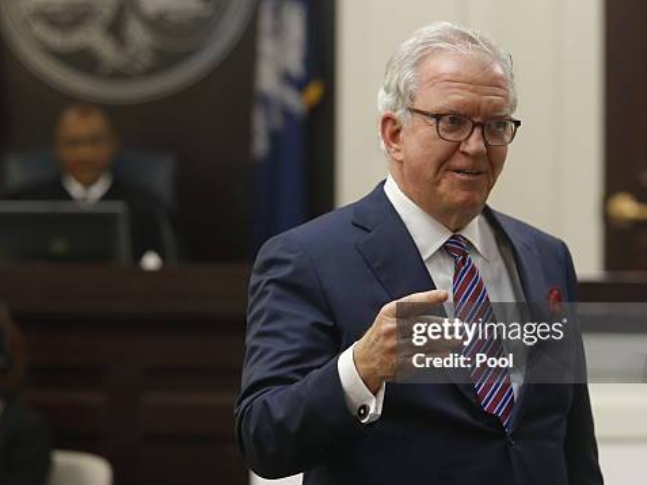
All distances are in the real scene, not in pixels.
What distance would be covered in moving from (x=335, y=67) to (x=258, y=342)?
11495 mm

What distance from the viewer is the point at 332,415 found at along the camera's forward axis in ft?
9.39

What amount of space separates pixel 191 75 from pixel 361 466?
39.5 ft

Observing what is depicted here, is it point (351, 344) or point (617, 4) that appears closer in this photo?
point (351, 344)

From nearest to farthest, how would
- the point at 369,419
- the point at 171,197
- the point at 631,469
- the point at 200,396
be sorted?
the point at 369,419, the point at 631,469, the point at 200,396, the point at 171,197

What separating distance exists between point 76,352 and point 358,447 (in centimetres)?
689

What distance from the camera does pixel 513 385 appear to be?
9.28 ft

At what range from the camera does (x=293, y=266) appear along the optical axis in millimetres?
3142

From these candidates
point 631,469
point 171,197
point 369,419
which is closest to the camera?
point 369,419

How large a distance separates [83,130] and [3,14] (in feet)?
8.19

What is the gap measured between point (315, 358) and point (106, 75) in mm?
12105

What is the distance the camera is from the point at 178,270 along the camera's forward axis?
9.81 meters

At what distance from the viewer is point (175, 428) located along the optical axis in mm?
9646

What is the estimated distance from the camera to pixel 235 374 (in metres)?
9.73

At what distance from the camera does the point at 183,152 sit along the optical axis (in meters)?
15.0

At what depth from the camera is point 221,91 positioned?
1497 cm

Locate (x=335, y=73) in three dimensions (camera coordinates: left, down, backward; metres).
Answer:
(-0.06, -0.84, -14.59)

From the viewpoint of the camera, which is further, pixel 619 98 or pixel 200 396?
pixel 619 98

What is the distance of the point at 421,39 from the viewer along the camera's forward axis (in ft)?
9.97

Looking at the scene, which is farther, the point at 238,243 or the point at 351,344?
the point at 238,243

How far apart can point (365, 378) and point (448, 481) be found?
28 centimetres

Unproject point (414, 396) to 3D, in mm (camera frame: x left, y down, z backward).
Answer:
(-93, 157, -2982)

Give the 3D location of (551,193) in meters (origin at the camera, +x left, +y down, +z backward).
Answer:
(-1.05, -0.23, -13.45)
